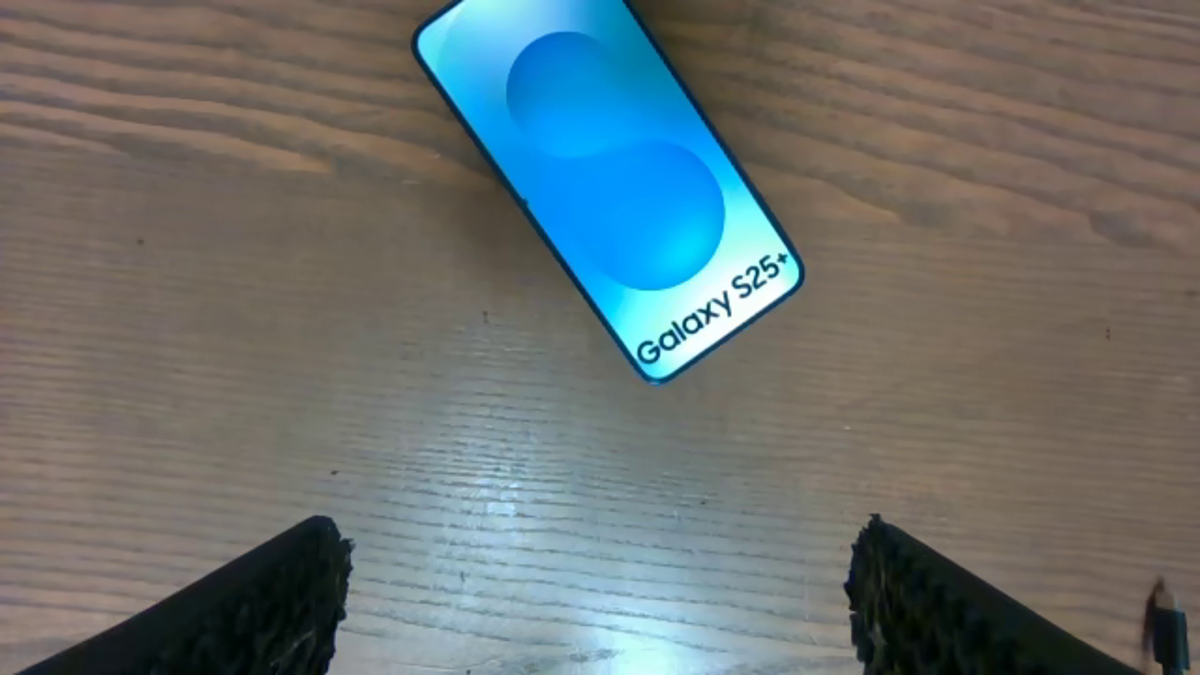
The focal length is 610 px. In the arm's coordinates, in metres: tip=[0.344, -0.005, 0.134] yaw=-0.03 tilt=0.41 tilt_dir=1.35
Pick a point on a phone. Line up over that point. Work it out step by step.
Phone: at (548, 68)
Where the gripper would land: (571, 405)
Error right in the image ≈ -0.010 m
Error up in the image ≈ 0.124 m
Image right, in the arm's axes = (cos(yaw), sin(yaw)) = (cos(-0.03), sin(-0.03)) = (1.000, -0.030)
Image up, in the arm's axes = (-sin(yaw), cos(yaw)) = (0.030, 1.000)
Move = error right * image right + error up * image up = -0.010 * (1.000, -0.030) + 0.124 * (0.030, 1.000) = (-0.006, 0.124) m
New position = tip + move = (0.344, -0.005) + (-0.006, 0.124) = (0.338, 0.119) m
Distance to move = sqrt((-0.006)^2 + 0.124^2) = 0.124 m
Lined up before the move (within 0.02 m)? 0.124 >= 0.02, so no
